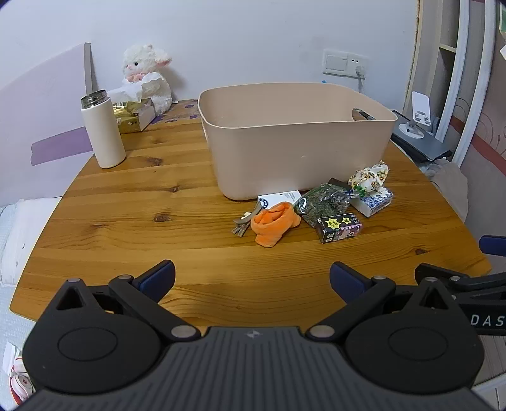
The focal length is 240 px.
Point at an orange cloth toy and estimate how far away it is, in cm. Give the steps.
Location: (272, 223)
Endpoints: (255, 238), (293, 208)
Size in pixels = √((293 − 255)² + (238 − 208)²) = 48 px
Physical size ≈ 5.8 cm
Distance = focal length × physical size ÷ size in pixels = 240 × 5.8 ÷ 48 = 29.0 cm
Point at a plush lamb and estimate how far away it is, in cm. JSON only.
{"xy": [149, 76], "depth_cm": 53.7}
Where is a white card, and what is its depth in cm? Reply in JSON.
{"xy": [278, 199], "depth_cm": 31.4}
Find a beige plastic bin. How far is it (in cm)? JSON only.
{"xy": [297, 142], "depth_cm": 27.1}
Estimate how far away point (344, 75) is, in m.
0.70
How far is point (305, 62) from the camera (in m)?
0.67
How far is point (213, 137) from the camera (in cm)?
26.2
